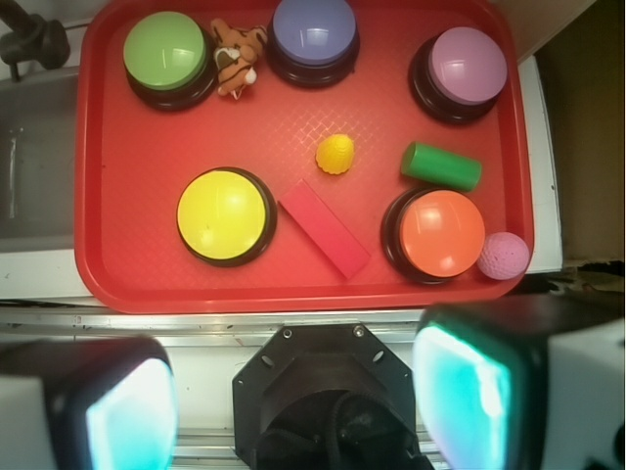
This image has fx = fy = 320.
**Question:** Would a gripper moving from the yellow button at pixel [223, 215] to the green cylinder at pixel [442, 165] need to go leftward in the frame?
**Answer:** no

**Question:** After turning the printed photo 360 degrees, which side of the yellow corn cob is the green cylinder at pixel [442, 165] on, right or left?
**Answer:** right

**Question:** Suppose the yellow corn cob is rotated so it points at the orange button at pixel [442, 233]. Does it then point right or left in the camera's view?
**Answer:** right

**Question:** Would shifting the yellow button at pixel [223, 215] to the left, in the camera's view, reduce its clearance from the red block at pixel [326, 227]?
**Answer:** no

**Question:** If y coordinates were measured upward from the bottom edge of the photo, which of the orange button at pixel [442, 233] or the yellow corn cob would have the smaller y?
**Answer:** the orange button

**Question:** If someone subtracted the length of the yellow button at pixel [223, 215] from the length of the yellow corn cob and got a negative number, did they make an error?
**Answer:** no

